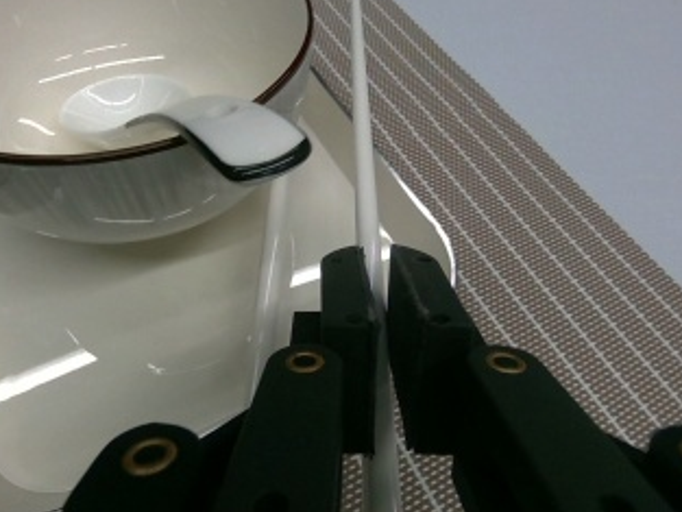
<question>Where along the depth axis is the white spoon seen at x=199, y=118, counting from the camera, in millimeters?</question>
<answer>91 millimeters</answer>
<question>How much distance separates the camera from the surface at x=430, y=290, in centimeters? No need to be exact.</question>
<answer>9 centimeters</answer>
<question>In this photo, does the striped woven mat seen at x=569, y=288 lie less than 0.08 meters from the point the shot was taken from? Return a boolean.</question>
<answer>False</answer>
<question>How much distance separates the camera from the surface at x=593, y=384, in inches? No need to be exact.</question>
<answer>6 inches</answer>
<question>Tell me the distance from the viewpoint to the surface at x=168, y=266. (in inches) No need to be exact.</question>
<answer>6 inches</answer>
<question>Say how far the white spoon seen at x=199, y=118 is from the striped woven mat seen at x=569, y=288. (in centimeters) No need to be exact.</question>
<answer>14 centimeters</answer>
